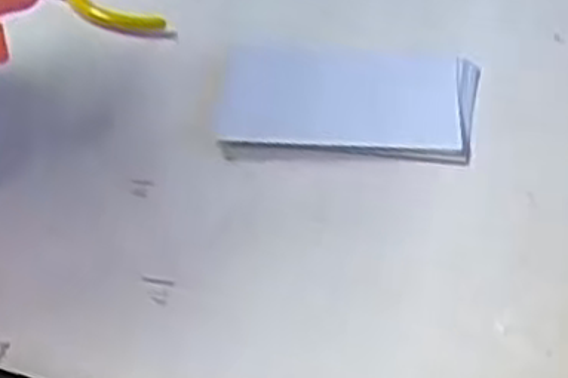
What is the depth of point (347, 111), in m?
0.505
